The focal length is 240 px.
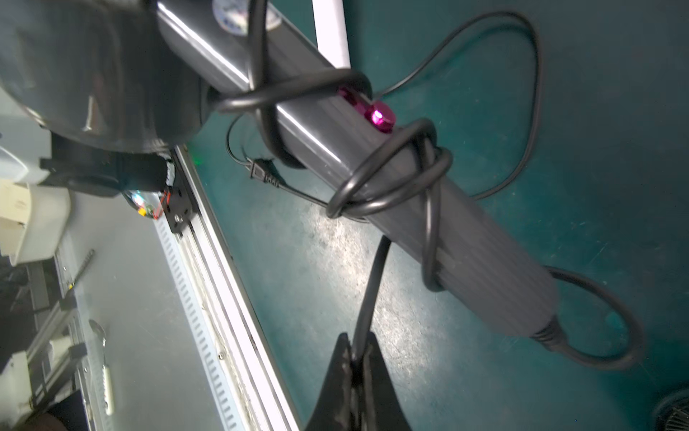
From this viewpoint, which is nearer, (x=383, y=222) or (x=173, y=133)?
(x=383, y=222)

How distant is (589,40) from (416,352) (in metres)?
0.30

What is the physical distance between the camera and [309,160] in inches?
3.56

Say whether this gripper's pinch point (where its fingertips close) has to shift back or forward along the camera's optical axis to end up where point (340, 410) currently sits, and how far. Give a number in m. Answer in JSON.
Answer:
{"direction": "back", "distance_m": 0.034}

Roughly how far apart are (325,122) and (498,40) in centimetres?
23.7

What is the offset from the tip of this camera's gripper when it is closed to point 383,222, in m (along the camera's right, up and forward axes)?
(0.011, 0.046, -0.003)

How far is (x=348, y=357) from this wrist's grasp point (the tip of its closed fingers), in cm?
1.7

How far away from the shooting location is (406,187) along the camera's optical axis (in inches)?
3.20

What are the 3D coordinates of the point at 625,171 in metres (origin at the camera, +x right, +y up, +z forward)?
(0.209, 0.027, 0.186)

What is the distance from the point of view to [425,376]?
24.0 cm

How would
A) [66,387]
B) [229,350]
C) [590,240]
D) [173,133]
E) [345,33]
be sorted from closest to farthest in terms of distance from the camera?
[173,133] < [590,240] < [345,33] < [229,350] < [66,387]

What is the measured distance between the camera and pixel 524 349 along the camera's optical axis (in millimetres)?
207

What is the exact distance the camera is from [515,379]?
20.8 cm

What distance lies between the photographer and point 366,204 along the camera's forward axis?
0.09 metres

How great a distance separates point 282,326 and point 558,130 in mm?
358

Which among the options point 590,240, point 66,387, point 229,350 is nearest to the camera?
point 590,240

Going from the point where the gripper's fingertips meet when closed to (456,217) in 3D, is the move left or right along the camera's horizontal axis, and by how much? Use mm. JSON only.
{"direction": "right", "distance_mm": 38}

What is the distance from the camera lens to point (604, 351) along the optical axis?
18.5cm

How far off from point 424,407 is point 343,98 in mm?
277

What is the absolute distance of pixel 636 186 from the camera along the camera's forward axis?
182 mm

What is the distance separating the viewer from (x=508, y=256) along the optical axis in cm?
9.4

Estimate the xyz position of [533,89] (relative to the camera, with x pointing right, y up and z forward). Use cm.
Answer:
(15.9, 9.9, 21.4)

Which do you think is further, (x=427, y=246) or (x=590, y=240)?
(x=590, y=240)

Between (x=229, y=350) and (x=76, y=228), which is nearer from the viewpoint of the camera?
(x=229, y=350)

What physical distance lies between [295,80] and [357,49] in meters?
0.26

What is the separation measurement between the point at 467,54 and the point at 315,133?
231mm

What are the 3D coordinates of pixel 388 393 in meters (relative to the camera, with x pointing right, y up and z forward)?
(0.010, -0.047, 0.066)
